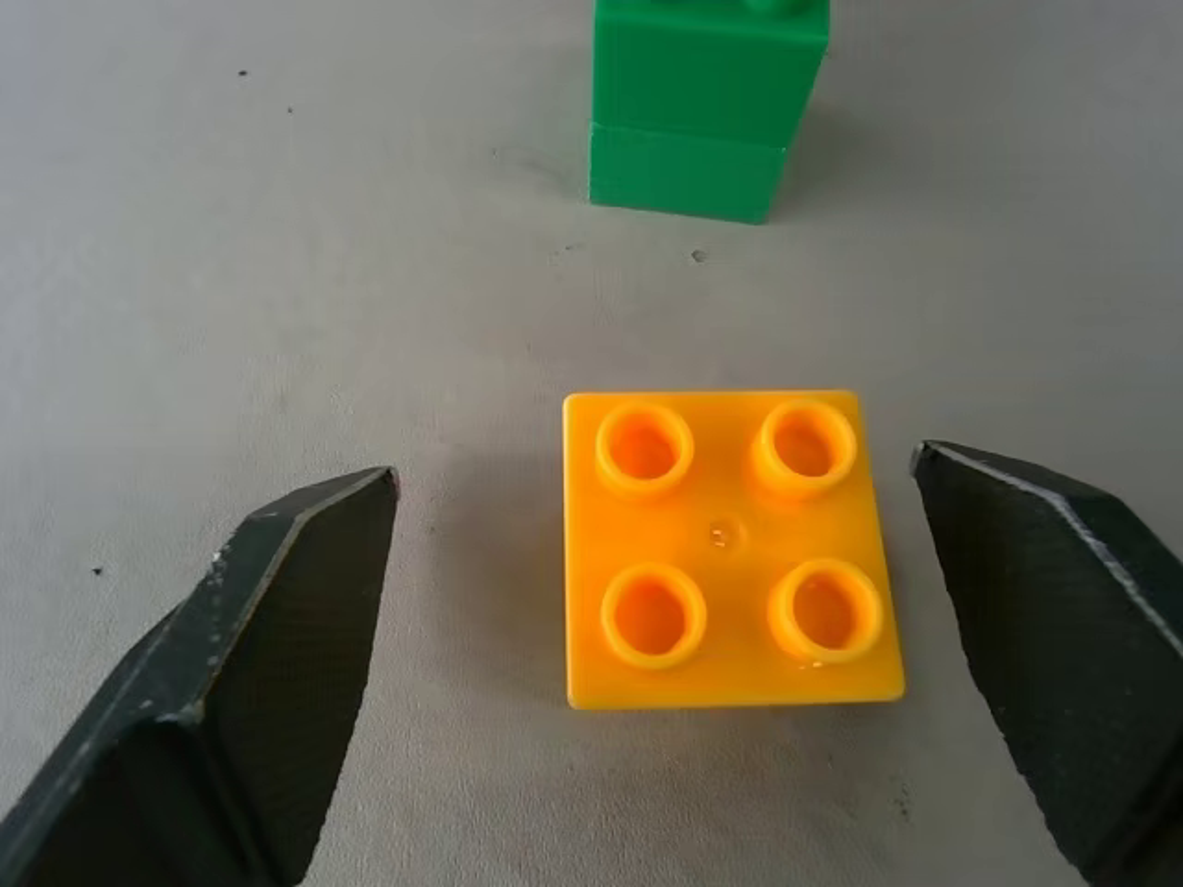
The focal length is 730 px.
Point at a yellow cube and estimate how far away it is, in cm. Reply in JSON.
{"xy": [732, 549], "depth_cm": 8.6}
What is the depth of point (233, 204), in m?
0.130
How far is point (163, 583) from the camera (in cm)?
10.6
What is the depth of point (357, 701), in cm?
7.9
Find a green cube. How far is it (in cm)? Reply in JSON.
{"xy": [703, 104], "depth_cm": 10.7}
